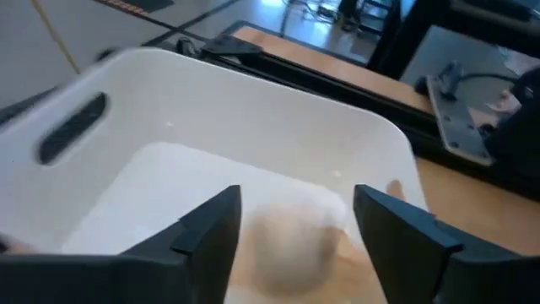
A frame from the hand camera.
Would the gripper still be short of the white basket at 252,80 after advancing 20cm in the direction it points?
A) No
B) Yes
A

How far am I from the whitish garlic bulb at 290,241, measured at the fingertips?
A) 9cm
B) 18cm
A

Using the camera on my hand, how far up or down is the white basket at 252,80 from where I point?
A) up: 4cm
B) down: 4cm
A

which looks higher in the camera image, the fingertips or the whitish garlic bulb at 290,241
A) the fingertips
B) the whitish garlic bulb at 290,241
A

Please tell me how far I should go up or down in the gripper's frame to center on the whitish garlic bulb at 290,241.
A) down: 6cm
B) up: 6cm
A

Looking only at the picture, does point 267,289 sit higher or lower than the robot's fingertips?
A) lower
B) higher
A

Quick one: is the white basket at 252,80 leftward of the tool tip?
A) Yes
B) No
A

